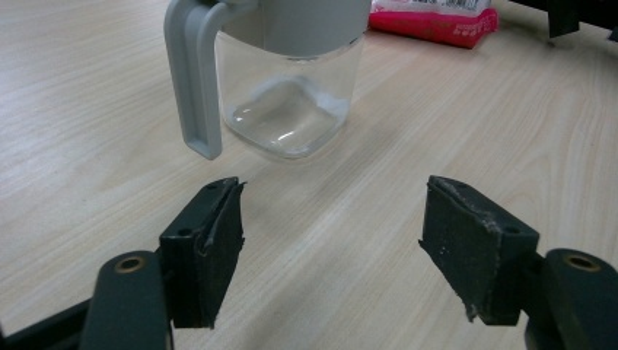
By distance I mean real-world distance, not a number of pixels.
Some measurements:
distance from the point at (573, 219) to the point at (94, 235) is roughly 25.5 cm
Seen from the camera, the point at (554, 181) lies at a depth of 19.9 cm.
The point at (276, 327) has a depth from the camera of 12.8 cm.
